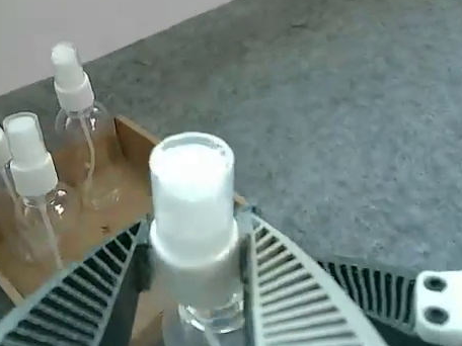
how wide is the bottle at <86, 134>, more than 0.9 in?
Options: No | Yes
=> Yes
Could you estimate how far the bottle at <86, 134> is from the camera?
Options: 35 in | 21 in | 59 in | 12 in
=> 12 in
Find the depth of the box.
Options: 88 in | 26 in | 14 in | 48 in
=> 14 in
